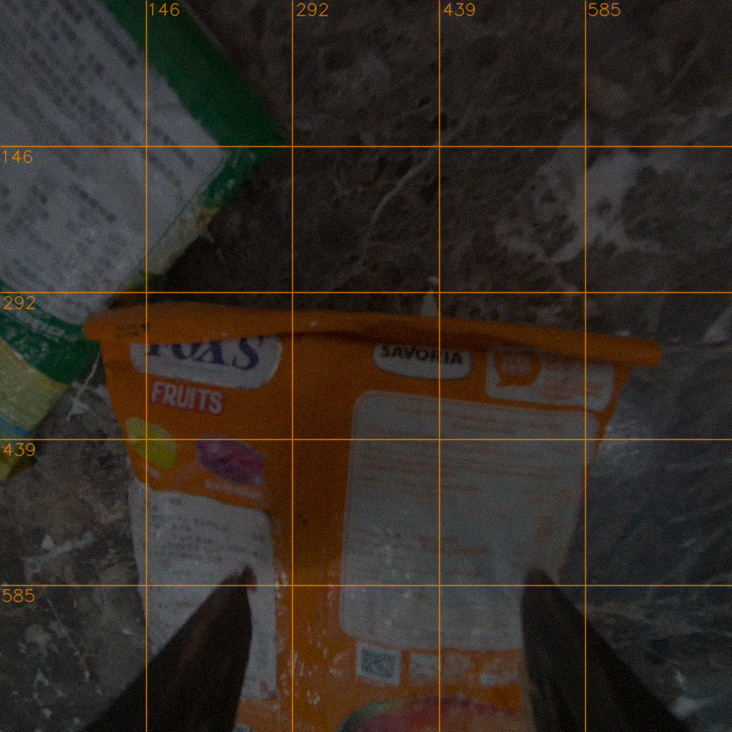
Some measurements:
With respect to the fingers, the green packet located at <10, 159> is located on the left.
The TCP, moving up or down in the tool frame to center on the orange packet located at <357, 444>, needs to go 0.030 meters up.
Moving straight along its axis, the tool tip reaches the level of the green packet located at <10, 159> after 0.042 meters.
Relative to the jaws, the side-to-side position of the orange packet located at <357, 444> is 0.005 meters to the left.
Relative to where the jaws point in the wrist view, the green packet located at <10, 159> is 0.084 meters up.
